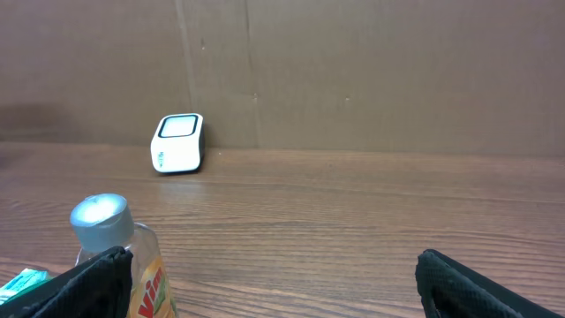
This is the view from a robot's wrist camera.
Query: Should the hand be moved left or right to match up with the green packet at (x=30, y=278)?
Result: left
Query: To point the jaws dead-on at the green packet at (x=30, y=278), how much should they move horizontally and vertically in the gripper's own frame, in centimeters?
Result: 26.6 left; 17.0 down
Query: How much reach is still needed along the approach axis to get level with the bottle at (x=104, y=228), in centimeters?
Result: 6.2
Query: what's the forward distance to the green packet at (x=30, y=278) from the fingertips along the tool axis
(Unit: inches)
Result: 5.8
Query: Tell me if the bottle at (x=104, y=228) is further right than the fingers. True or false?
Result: false
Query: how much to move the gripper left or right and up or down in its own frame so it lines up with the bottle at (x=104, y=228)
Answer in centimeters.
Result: 10.3 left; 3.5 down
